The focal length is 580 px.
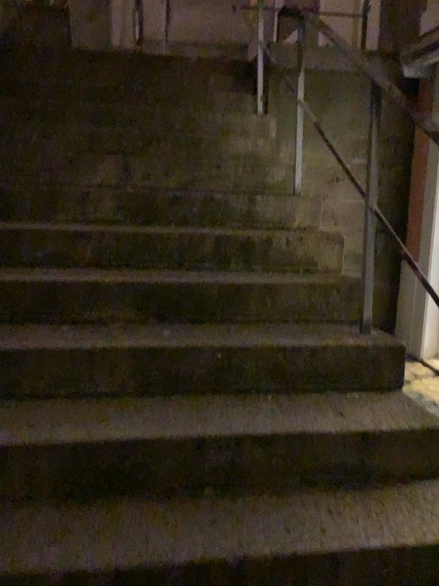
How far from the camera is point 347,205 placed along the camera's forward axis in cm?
416

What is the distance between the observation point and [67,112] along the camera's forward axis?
12.0ft

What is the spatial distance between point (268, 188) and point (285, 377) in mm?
1418

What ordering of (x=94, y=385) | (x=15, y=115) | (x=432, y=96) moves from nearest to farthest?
(x=94, y=385)
(x=15, y=115)
(x=432, y=96)

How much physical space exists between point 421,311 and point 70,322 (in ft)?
8.94

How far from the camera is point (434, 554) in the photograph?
1.47m

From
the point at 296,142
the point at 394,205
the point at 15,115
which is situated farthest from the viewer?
the point at 394,205

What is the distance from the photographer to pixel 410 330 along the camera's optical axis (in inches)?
157

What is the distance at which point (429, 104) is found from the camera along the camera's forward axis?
3.84m

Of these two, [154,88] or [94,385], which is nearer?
[94,385]

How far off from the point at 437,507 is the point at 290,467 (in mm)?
424

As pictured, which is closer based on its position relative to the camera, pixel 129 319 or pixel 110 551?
pixel 110 551

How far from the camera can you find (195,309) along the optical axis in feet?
7.43

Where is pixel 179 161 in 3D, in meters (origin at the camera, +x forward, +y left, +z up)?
(3.27, 0.23, 0.75)

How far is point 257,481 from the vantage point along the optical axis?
1.68 metres

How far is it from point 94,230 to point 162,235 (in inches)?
12.1

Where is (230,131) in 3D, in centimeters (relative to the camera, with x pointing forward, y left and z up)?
(369, -7, 104)

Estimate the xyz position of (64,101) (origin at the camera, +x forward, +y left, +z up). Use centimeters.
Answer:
(378, 103, 127)

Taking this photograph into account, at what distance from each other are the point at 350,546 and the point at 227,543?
0.30 meters

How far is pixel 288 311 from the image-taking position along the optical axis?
7.70 ft

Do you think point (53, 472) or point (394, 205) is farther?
point (394, 205)

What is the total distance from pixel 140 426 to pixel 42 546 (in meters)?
0.43

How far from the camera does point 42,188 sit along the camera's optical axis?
2.83 metres
